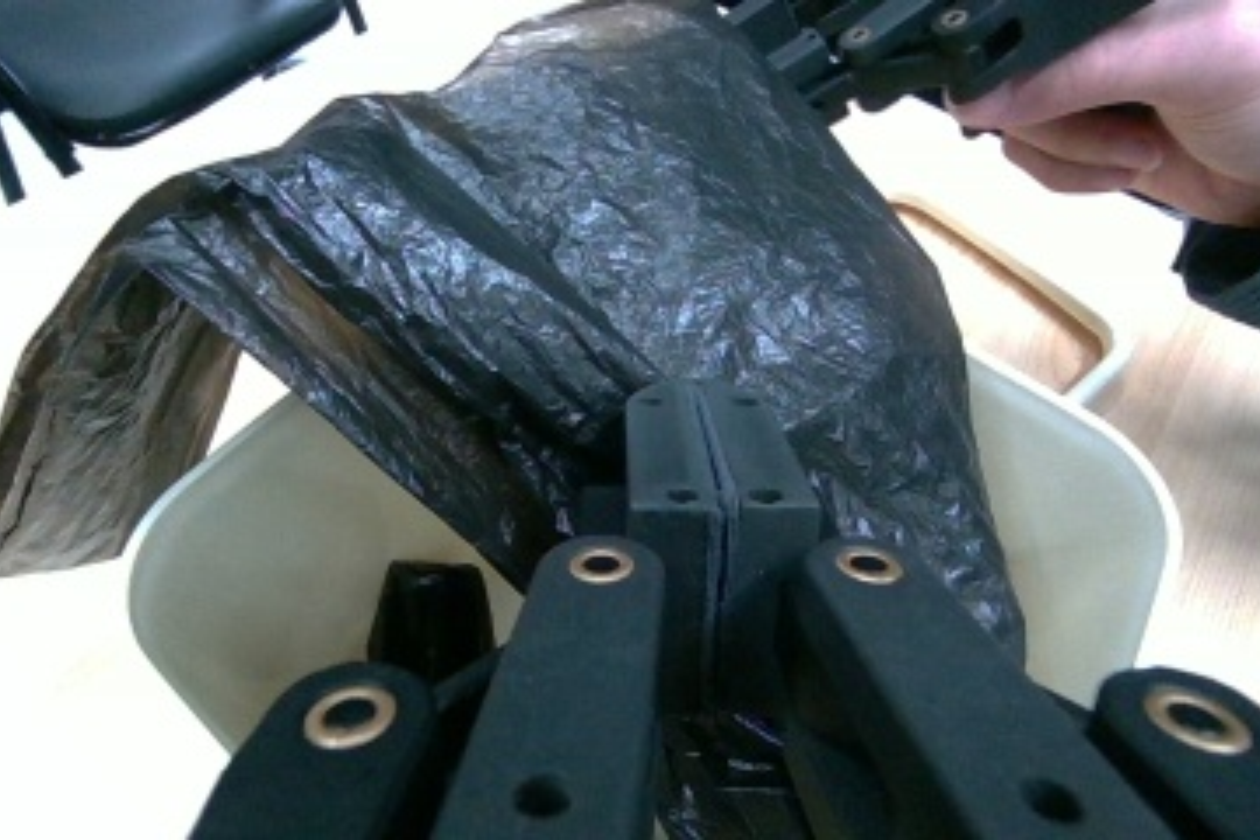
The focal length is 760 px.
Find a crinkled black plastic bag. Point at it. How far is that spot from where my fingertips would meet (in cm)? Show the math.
Where the fingertips would meet: pixel (688, 464), depth ≈ 11.2 cm
Crinkled black plastic bag: pixel (565, 232), depth ≈ 13.8 cm
Ahead = object depth − fingertip depth = 13.8 − 11.2 = 2.6 cm
Right of the fingertips ≈ -2.0 cm
Down from the fingertips ≈ -4.1 cm
Total distance = √(ahead² + right² + down²) = √(2.6² + (-2.0)² + (-4.1)²) = 5.3 cm
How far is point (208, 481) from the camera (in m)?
0.15
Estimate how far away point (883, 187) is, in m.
0.43
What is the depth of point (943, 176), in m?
0.44
